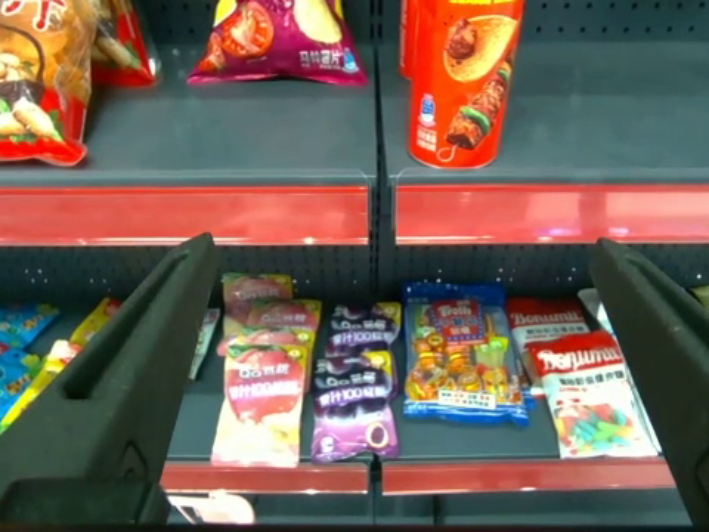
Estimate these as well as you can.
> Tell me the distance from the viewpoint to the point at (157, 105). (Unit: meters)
0.433 meters
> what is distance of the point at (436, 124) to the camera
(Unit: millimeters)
318 millimeters
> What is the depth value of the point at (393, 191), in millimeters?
324 millimeters
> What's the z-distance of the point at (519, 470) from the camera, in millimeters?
597 millimeters
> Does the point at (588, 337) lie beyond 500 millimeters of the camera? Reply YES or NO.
YES
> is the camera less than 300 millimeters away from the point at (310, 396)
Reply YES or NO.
NO
